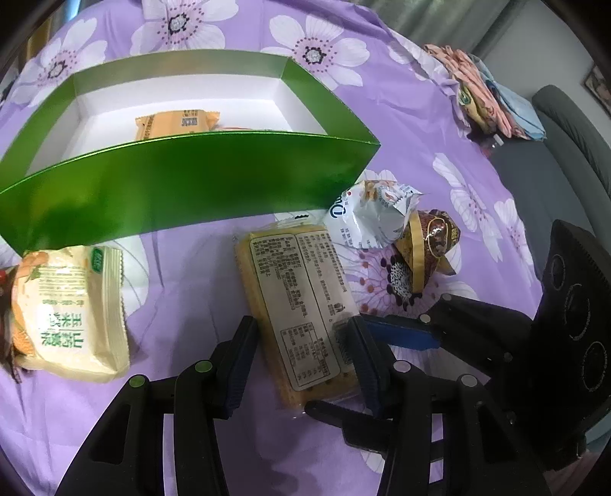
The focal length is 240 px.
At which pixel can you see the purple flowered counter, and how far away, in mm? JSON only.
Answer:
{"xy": [257, 454], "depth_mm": 89}

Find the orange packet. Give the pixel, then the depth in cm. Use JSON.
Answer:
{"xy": [178, 124], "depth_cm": 14.5}

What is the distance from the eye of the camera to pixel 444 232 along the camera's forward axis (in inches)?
6.25

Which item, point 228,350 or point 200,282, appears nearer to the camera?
point 228,350

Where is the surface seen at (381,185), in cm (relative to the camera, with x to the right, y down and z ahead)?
(5.3, -5.1, 14.7)

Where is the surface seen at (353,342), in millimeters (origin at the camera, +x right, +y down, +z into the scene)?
(23, 38, 103)

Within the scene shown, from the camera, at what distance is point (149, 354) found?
98mm

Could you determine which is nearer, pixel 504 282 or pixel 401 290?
pixel 401 290

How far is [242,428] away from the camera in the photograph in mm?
94

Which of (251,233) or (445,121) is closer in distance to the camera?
(251,233)

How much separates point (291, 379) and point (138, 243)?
12.3cm

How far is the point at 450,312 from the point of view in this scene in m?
0.13

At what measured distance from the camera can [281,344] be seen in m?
0.11

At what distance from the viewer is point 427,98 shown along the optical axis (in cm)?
41.1

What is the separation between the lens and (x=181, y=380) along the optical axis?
6.5cm

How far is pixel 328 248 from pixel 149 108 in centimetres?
25.8

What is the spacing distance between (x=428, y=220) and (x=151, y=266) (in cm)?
19.7

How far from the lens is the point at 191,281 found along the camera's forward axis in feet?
0.41

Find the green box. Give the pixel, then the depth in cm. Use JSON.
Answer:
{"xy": [183, 187], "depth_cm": 11.2}

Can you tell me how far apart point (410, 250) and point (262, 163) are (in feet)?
0.41
